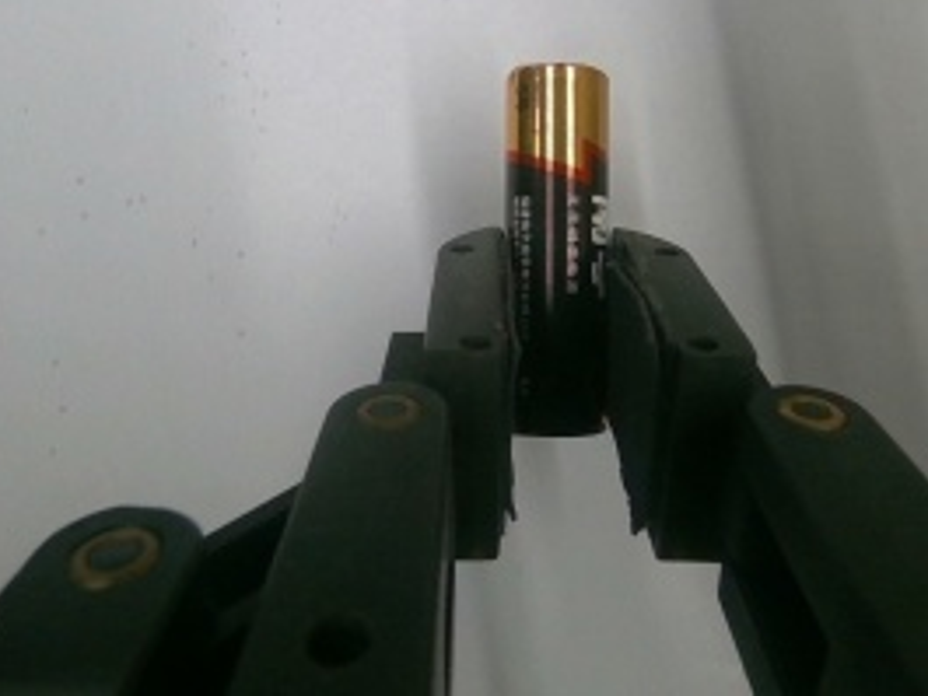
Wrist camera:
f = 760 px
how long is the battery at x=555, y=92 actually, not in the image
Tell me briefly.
close to 1.8 inches
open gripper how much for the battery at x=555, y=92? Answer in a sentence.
I'd say 0.4 inches.
